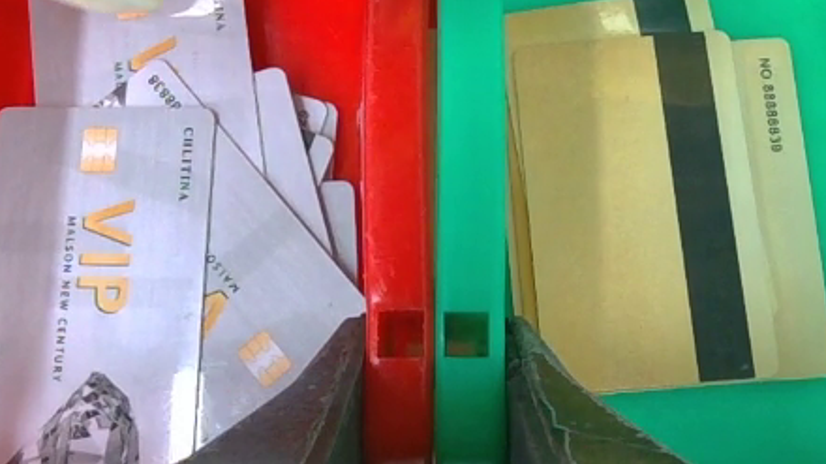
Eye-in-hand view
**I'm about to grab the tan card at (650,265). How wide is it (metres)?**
Maybe 0.056 metres.

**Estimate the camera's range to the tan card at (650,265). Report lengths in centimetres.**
19.4 centimetres from the camera.

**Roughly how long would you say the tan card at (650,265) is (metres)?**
Looks like 0.087 metres.

